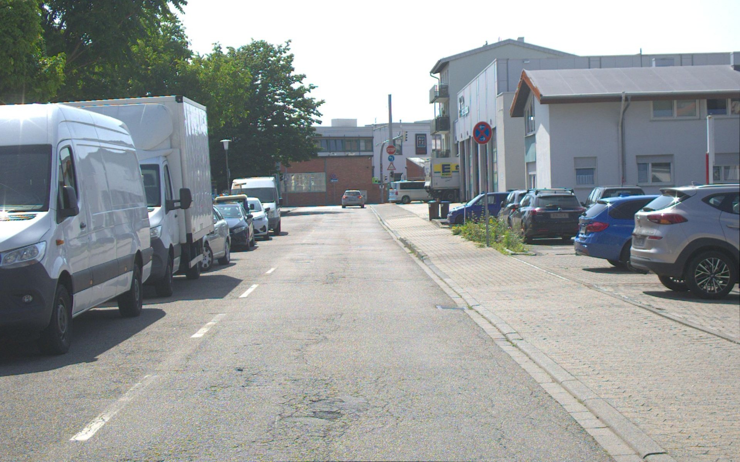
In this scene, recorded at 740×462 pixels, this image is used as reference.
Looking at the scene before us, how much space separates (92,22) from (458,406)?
27066 millimetres

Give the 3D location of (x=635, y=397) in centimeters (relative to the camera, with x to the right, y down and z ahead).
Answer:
(209, 133, 1027)

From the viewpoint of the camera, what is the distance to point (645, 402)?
10.0m

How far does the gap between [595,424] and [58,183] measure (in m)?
7.19

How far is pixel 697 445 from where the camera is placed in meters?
8.32

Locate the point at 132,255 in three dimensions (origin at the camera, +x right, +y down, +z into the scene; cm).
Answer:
(-287, 35, 1612)

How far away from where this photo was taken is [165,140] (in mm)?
21674

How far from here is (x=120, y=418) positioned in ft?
32.3

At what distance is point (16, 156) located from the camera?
44.5ft

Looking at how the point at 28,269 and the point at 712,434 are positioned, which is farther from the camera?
the point at 28,269

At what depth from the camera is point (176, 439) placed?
29.0ft

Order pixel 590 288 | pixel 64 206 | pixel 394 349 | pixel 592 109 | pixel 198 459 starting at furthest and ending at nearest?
pixel 592 109, pixel 590 288, pixel 394 349, pixel 64 206, pixel 198 459

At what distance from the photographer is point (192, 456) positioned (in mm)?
8326

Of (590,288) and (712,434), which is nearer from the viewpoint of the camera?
(712,434)

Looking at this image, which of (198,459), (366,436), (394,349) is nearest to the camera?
(198,459)

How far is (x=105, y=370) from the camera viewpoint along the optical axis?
496 inches

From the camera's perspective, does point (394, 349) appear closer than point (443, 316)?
Yes

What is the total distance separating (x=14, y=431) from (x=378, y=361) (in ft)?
14.2

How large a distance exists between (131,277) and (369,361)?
14.2ft

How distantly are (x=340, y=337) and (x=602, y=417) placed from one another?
234 inches

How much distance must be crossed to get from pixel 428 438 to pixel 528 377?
3.06 metres

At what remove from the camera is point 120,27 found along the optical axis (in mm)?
36739

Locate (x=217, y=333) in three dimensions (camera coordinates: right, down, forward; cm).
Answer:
(-177, 127, 1565)
